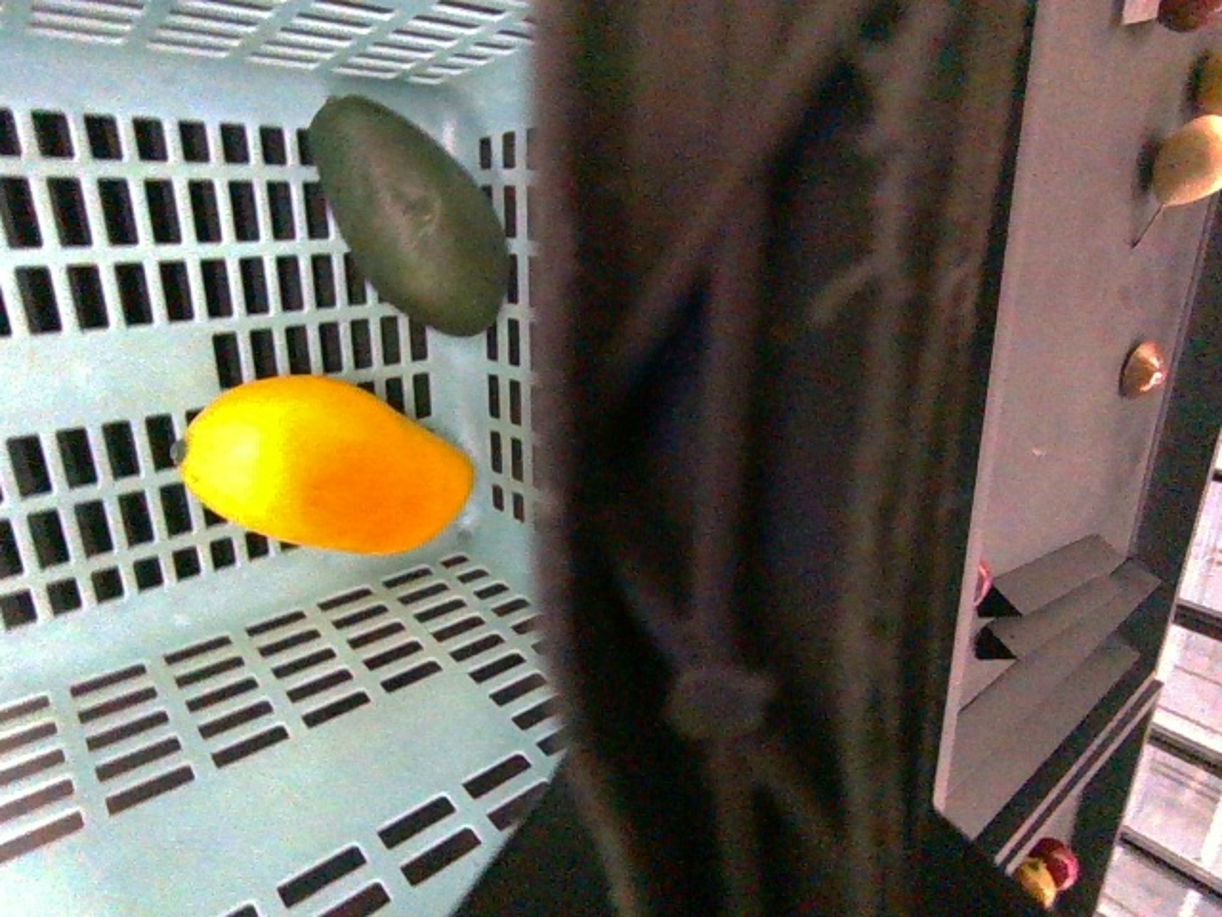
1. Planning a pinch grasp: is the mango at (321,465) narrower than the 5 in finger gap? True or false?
True.
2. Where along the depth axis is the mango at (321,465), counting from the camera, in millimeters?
Approximately 265 mm.
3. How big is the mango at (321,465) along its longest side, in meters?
Approximately 0.106 m.
